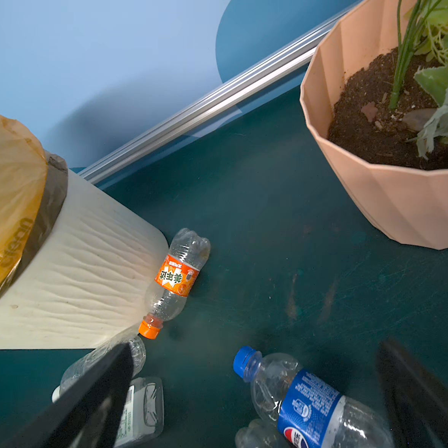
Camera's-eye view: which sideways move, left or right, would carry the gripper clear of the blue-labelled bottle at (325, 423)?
left
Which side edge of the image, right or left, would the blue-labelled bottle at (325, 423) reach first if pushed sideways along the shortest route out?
right
